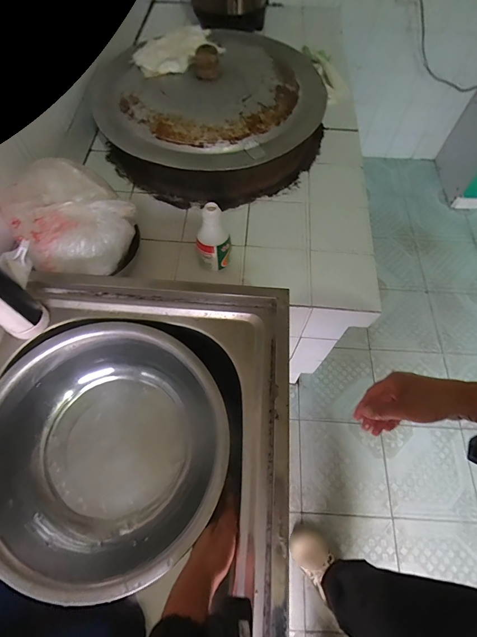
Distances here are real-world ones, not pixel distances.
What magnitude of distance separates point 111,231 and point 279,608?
0.616 meters

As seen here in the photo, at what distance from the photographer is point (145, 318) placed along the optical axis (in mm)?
558

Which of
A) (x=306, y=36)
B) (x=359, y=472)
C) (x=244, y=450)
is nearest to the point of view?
(x=244, y=450)

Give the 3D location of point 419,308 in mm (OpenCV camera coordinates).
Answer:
(840, -46, 1568)

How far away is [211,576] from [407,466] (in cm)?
112.7

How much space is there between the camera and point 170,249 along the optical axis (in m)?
0.819

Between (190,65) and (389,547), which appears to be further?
(389,547)

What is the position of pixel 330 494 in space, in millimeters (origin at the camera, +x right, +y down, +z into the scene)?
(321, 615, 1182)

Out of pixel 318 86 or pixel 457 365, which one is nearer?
pixel 318 86

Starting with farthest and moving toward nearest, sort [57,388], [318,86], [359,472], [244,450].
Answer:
[359,472] > [318,86] > [57,388] > [244,450]

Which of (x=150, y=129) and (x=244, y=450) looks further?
(x=150, y=129)

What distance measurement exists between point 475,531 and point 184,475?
4.077ft

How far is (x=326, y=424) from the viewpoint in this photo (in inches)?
50.38

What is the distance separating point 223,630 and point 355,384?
1.166m

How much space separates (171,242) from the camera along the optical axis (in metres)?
0.829

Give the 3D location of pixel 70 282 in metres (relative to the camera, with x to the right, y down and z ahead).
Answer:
(-0.283, -0.061, 0.569)

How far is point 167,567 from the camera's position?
420mm

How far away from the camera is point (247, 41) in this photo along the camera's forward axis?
1005 millimetres

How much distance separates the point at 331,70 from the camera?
1092 millimetres

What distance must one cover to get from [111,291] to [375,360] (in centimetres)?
122.3

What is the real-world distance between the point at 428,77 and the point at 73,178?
5.873 ft

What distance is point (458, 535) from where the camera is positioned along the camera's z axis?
45.97 inches

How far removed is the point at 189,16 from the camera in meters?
1.450
